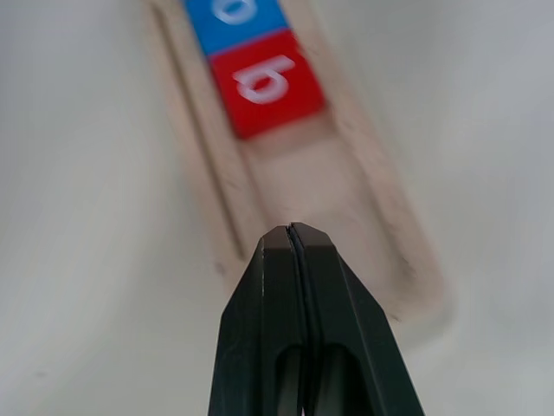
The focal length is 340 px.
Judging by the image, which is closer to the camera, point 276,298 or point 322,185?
point 276,298

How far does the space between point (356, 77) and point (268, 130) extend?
4.0 centimetres

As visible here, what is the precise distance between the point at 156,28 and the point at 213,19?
0.03 metres

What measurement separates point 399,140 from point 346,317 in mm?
79

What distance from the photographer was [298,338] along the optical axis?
2.23 inches

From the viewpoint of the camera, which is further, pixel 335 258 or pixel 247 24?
pixel 247 24

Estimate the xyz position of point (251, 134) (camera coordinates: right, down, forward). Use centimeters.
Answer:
(-0.7, -2.5, 11.7)

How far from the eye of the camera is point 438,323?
0.339ft

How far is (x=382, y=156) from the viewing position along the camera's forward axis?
0.12m

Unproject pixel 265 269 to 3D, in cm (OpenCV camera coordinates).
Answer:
(-0.1, 1.3, 7.1)

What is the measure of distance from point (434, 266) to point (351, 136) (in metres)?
0.05

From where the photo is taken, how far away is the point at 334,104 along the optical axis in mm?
122

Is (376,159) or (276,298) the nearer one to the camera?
(276,298)

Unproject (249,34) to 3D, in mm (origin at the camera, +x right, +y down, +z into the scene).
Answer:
(-8, -60, 118)

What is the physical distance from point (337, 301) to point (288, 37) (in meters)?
0.09

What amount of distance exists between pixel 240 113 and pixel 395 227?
6.2 cm

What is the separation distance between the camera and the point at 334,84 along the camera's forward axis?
122mm

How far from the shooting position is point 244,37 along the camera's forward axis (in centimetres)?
11.8

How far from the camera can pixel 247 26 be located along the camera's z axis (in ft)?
0.39

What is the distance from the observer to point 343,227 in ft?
0.36

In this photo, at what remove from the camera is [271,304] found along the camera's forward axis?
0.203 ft
